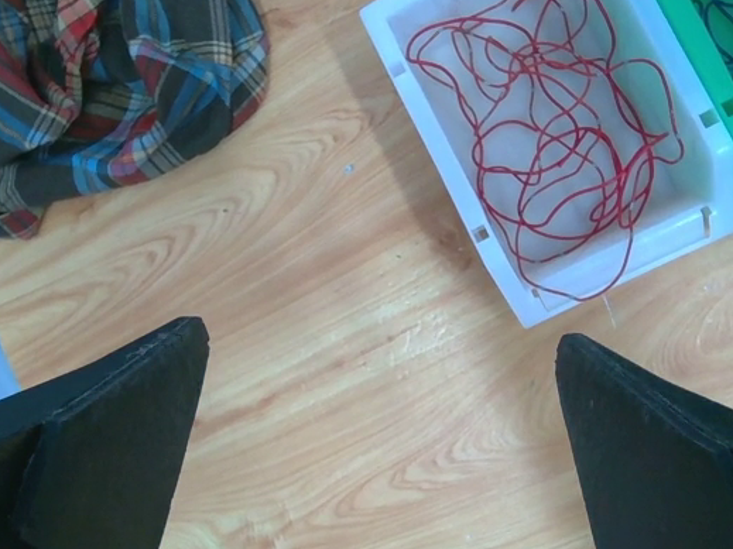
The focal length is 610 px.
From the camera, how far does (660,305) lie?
343mm

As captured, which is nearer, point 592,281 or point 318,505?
point 592,281

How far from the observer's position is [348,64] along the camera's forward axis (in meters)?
0.376

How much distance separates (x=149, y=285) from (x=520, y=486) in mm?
273

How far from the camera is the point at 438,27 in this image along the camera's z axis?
32.2 cm

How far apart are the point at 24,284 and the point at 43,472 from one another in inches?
16.11

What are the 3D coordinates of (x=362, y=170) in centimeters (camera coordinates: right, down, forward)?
(-0.2, -6.5, 37.8)

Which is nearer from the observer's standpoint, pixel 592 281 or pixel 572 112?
pixel 592 281

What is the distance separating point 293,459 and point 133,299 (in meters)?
0.153

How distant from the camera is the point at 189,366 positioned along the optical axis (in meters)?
0.141

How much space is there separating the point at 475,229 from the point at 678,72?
0.113m

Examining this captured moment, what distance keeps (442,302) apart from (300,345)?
96 millimetres

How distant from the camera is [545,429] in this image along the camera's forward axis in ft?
1.189

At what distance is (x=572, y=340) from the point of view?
0.448 ft

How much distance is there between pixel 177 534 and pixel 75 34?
1.082 ft

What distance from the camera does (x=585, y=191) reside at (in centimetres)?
33.6

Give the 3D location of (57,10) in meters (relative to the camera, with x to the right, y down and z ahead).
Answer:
(-0.192, -0.164, 0.376)

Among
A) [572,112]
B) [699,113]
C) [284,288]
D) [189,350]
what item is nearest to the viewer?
[189,350]

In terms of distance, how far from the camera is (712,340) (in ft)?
1.109

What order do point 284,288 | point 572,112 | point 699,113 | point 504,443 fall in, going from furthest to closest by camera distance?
point 284,288 > point 504,443 > point 572,112 > point 699,113

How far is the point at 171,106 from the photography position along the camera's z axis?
34.8 centimetres

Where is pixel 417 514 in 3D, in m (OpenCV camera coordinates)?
(0.032, 0.150, 0.383)

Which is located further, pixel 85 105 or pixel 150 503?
pixel 85 105
